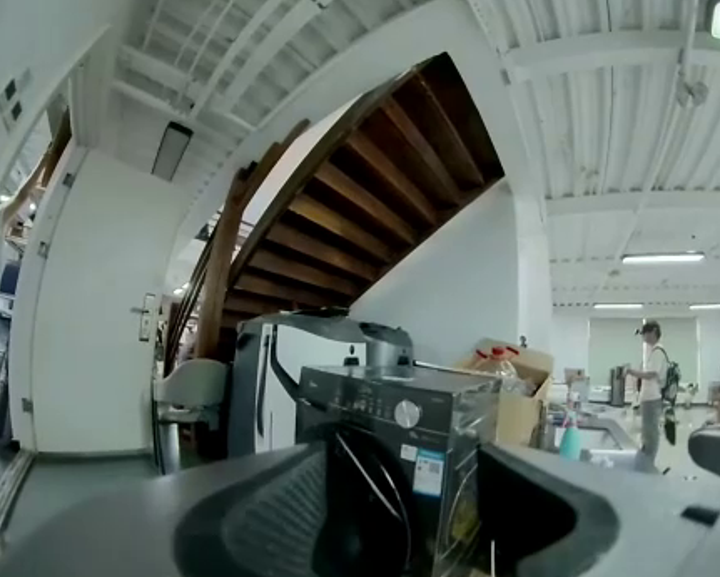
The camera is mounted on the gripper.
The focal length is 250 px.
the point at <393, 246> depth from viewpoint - 2.44 metres.
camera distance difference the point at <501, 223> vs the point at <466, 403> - 1.40 metres.
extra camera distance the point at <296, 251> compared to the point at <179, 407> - 0.63 metres.
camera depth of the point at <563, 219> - 2.43 metres.
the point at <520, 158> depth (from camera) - 1.53 metres.
